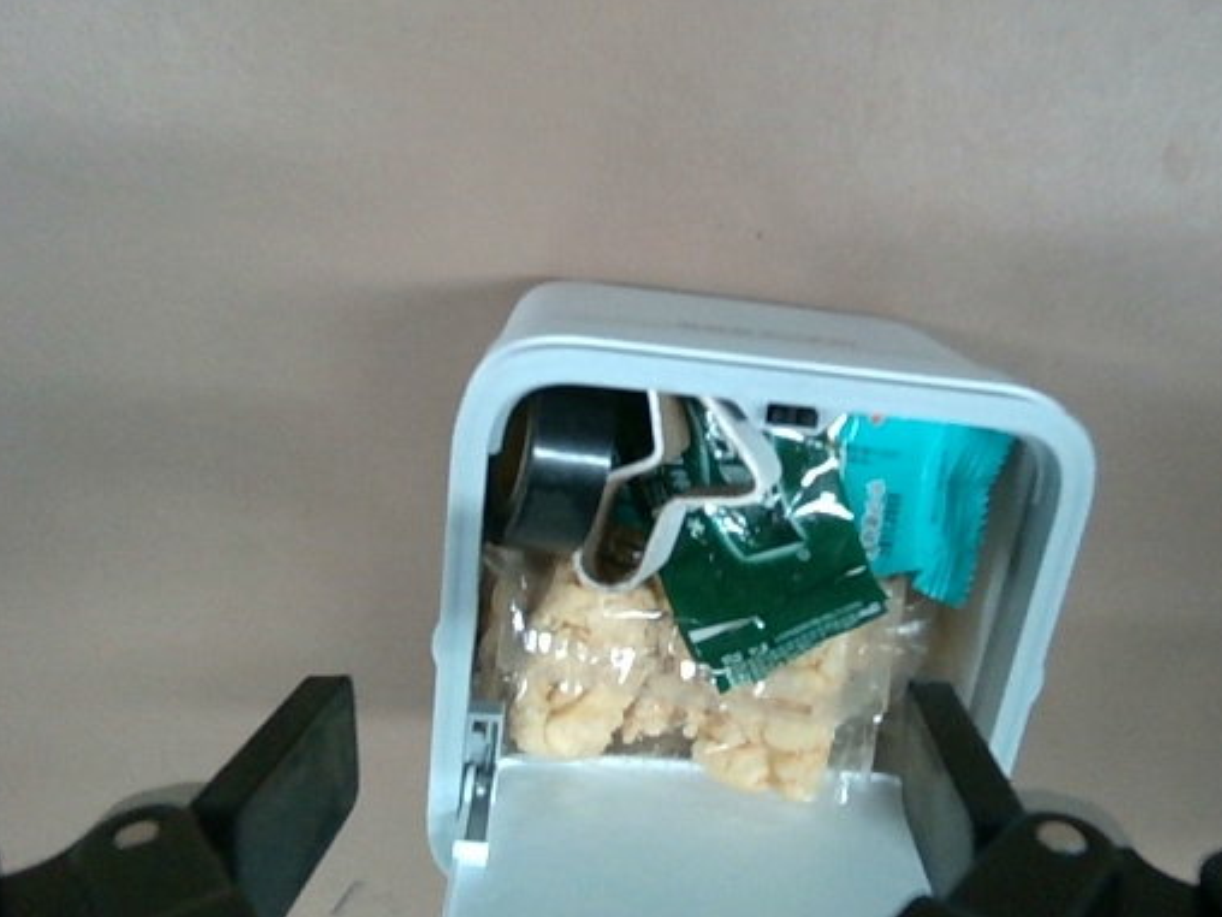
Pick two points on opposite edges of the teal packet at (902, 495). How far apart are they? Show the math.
True size ≈ 3.8 cm
Endpoints: (843, 477), (985, 521)
Apparent size = sqrt((985 - 843)^2 + (521 - 477)^2) = 149 px
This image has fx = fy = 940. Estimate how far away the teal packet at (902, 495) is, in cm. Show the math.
Distance from the camera = focal length * true size / apparent size = 940 * 3.8 / 149 = 24.0 cm
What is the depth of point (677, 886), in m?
0.229
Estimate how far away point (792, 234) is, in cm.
31.8
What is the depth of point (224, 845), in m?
0.113
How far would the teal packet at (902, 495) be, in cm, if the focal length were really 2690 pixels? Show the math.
Distance from the camera = focal length * true size / apparent size = 2690 * 3.8 / 149 = 68.6 cm
